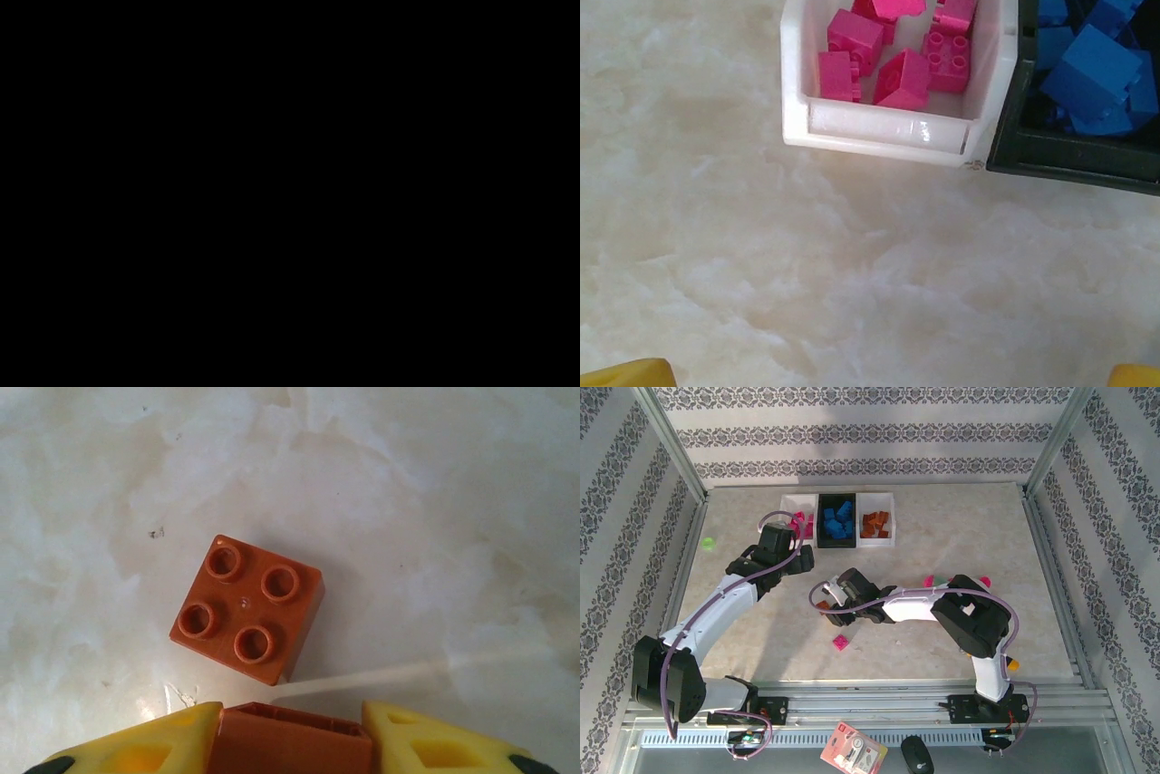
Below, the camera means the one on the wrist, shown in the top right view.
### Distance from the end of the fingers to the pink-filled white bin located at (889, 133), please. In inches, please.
6.9 in

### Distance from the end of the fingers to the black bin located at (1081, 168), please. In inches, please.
8.2 in

